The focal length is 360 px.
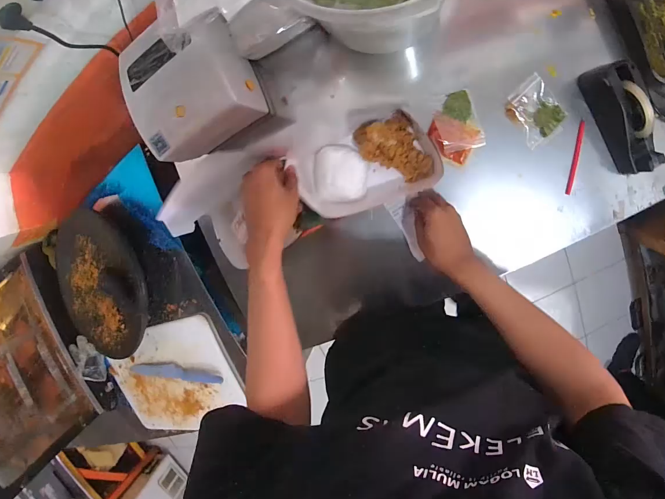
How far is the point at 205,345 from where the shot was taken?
0.71 meters

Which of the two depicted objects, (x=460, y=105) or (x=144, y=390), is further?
(x=144, y=390)

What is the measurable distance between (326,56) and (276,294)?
511 mm

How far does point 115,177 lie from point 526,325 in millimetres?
850

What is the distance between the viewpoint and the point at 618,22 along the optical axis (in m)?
0.40

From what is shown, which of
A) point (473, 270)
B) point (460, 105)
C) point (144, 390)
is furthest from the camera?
point (144, 390)

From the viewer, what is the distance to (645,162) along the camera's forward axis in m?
0.41

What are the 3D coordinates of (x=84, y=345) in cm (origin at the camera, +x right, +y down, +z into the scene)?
(-63.5, 23.8, 70.6)

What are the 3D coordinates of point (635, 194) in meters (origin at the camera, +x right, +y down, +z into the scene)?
(0.561, -0.100, 0.481)

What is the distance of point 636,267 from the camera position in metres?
1.17

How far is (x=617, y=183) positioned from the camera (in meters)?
0.49

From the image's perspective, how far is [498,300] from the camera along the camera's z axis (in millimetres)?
426

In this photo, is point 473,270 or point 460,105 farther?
point 460,105

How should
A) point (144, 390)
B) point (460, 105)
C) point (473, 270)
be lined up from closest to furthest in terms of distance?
point (473, 270)
point (460, 105)
point (144, 390)

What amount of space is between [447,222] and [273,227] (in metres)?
0.24

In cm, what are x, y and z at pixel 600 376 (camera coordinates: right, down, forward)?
(28.6, 14.7, 29.0)

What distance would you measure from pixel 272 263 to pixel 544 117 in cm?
48.4

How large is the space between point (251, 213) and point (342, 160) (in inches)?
6.17

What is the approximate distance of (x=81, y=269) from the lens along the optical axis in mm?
718

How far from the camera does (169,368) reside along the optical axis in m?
0.77

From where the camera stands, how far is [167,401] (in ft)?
2.68

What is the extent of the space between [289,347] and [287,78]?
555mm
